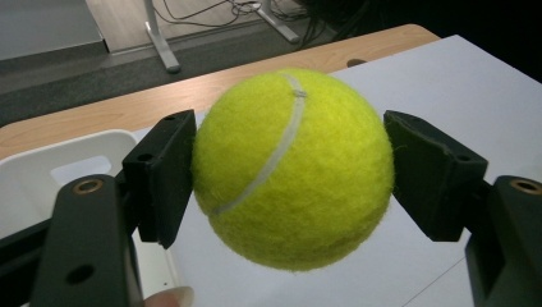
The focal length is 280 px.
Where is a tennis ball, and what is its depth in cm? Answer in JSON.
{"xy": [292, 159], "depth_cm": 6.2}
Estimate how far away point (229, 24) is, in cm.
190.7
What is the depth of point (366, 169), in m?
0.07
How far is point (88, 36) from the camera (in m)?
1.50
